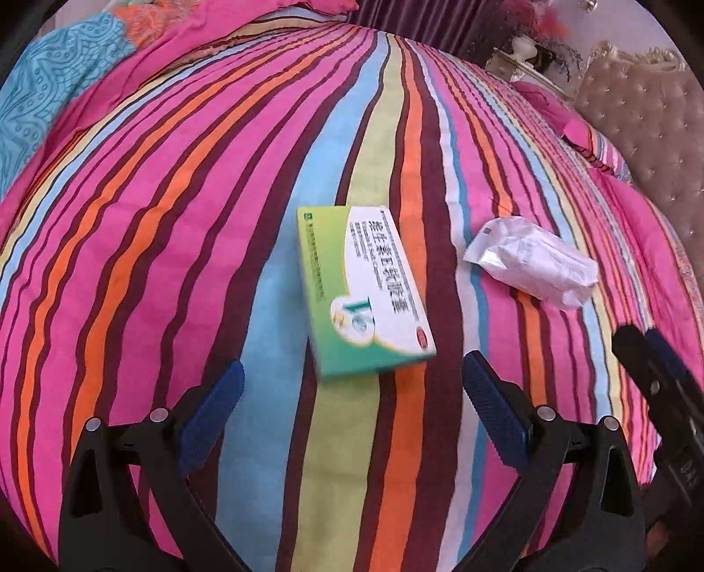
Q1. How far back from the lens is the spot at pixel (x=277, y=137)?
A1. 0.19 meters

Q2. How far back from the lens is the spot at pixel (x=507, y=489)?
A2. 0.10 meters

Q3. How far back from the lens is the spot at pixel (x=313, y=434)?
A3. 0.11 meters

